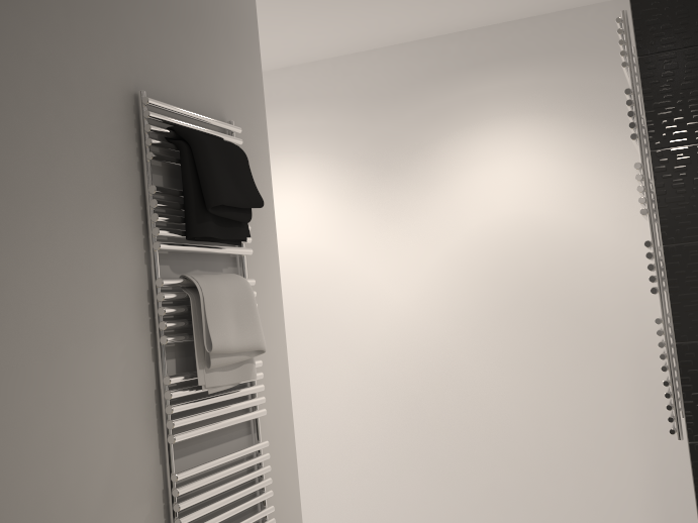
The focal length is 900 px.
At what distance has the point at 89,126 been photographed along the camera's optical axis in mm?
2057

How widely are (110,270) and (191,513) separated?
24.5 inches

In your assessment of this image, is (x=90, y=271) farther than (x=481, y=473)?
No

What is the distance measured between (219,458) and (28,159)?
0.92 meters

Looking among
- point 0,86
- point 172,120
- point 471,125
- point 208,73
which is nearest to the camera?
point 0,86

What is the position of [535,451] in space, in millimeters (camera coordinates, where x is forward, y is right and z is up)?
(3849, 803, -817)

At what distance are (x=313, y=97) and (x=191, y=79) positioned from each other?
5.98 ft

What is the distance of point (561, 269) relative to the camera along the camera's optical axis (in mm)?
3822

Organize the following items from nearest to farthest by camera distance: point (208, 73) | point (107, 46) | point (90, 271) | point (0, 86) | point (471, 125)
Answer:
point (0, 86)
point (90, 271)
point (107, 46)
point (208, 73)
point (471, 125)

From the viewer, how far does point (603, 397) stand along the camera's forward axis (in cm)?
375

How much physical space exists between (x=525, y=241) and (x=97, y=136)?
2260 millimetres

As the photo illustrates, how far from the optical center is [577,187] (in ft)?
12.5

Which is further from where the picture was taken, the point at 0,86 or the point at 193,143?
the point at 193,143

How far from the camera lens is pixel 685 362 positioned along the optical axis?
2514mm

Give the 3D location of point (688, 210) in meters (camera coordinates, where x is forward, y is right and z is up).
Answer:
(2.52, 0.97, 0.15)

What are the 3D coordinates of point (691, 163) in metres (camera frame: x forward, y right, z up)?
(2.52, 0.98, 0.28)

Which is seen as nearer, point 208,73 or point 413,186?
point 208,73

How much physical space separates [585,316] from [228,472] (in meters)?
1.95

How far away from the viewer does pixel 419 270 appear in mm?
4061

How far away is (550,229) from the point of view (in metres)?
3.84

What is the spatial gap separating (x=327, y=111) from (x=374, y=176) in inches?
15.6

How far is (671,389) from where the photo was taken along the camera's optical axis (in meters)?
2.59

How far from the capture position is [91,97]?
2.08m
